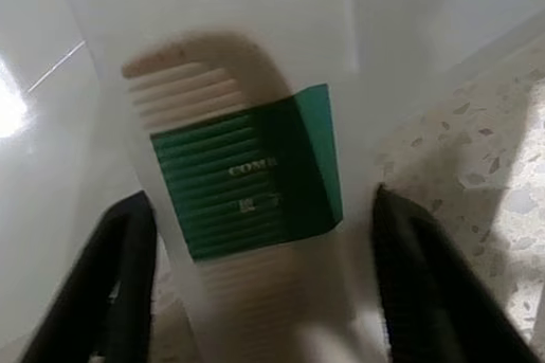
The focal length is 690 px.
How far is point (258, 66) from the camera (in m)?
0.108
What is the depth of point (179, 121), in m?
0.112
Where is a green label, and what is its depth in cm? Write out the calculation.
Position in the image: (247, 163)
Edges: (172, 204), (335, 154)
Size in the image = sqrt((335 - 172)^2 + (204 - 154)^2) = 170 px
Real size: about 3.0 cm
Depth = focal length * real size / size in the image = 690 * 3.0 / 170 = 12.2 cm
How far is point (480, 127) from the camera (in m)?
0.117
